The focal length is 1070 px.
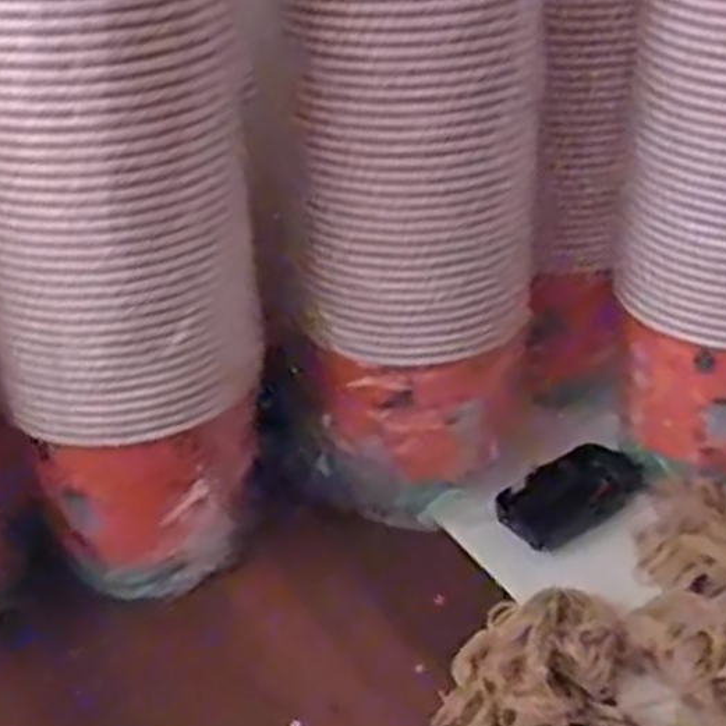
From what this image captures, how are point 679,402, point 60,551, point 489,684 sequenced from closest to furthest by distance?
1. point 489,684
2. point 60,551
3. point 679,402

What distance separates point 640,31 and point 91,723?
0.541 metres

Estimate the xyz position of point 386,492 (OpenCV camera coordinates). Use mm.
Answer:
(17, 91, 749)

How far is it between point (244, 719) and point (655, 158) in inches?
17.78

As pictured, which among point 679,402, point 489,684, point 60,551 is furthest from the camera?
point 679,402

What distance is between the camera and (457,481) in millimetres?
774

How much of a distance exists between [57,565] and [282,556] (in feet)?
0.467

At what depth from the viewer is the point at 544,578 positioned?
718 millimetres

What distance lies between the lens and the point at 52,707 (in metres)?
0.621

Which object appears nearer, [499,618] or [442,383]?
[499,618]

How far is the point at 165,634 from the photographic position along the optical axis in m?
0.664

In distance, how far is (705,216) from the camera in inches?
29.20

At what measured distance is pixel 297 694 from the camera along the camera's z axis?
62.4 cm

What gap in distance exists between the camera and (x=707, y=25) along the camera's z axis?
0.657 meters

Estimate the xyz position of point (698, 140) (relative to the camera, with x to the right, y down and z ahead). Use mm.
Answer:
(223, -148, 710)

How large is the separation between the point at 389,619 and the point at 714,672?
0.198 m

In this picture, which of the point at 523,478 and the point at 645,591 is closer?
the point at 645,591

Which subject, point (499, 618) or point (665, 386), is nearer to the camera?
point (499, 618)

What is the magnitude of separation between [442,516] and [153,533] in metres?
0.208

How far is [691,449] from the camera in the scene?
751mm

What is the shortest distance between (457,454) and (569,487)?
85mm

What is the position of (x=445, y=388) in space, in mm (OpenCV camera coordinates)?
(59, 18, 759)

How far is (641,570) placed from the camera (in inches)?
27.93
